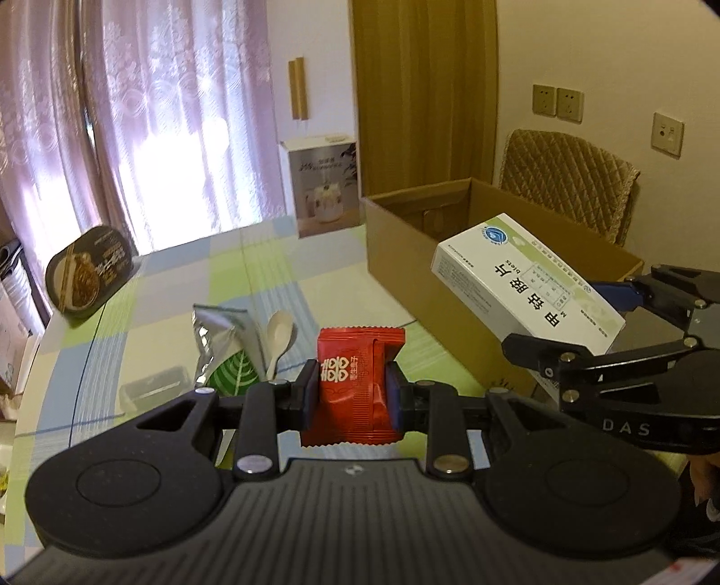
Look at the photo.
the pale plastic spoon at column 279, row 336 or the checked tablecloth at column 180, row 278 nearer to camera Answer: The pale plastic spoon, by the look of it.
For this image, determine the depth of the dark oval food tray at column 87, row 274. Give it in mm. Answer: Looks like 460 mm.
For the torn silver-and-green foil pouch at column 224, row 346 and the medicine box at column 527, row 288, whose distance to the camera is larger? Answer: The torn silver-and-green foil pouch is more distant.
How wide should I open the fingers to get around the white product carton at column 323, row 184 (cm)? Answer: 13.2 cm or so.
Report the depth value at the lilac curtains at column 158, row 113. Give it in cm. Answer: Looks like 111.1 cm.
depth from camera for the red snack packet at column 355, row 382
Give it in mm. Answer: Depth: 141 mm.
